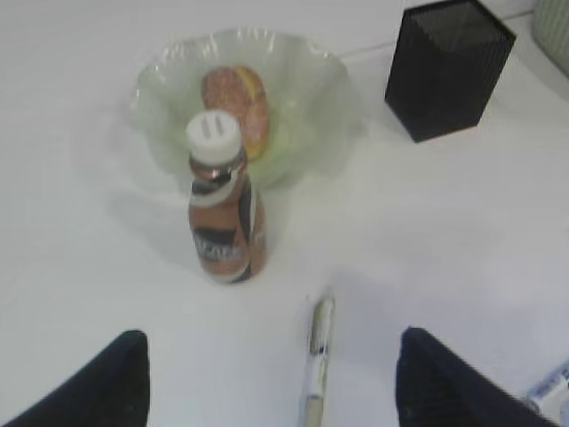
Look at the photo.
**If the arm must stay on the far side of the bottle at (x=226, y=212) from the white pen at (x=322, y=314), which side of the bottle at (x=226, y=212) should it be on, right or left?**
left

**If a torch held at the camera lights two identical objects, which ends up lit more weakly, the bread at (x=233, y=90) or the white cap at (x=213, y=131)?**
the bread

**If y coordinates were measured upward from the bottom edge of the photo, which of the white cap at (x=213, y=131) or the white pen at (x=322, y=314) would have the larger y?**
the white cap

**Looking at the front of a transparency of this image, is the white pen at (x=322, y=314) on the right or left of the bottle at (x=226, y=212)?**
right

